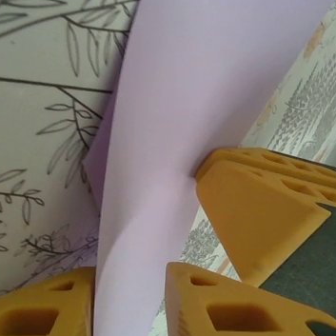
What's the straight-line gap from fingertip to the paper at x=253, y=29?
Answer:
8 centimeters, roughly.
